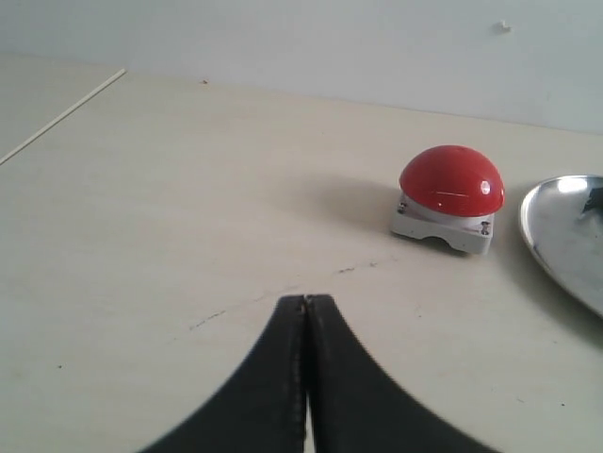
[INFO] nearer of the plate @ (561, 237) and point (108, 258): point (108, 258)
[INFO] point (163, 51) camera depth: 686 millimetres
[INFO] depth at point (479, 67): 626 millimetres
[INFO] point (369, 424) camera depth: 64 millimetres
[INFO] shallower of the red button @ (451, 182) and point (276, 398): point (276, 398)
[INFO] sensor-to-point (485, 64) distance: 623 millimetres
[INFO] point (379, 60) z distance from camera: 642 millimetres
[INFO] dist the red button @ (451, 182) to the plate @ (561, 237): 134 millimetres
